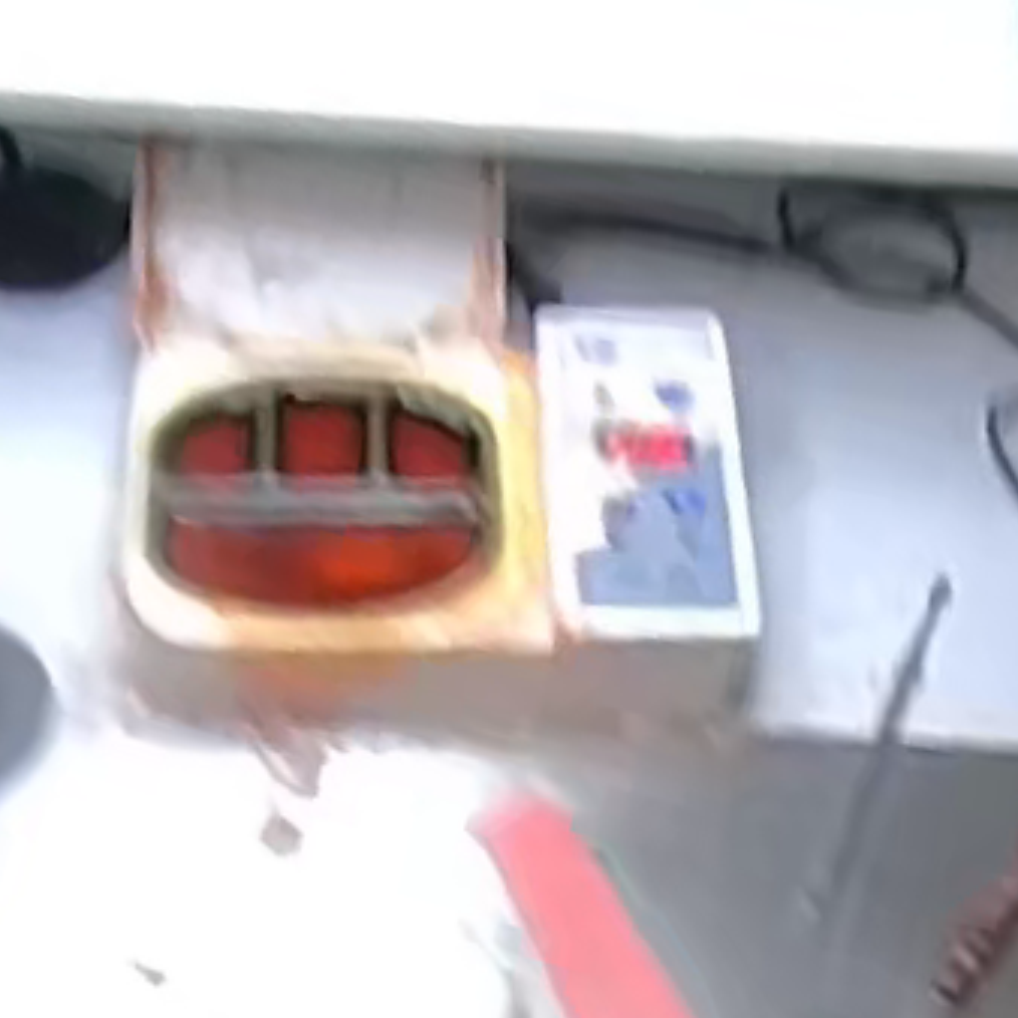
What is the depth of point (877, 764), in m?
0.62
